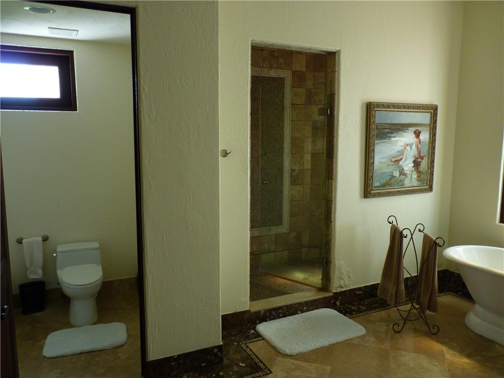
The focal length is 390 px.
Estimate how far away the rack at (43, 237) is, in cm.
377.8
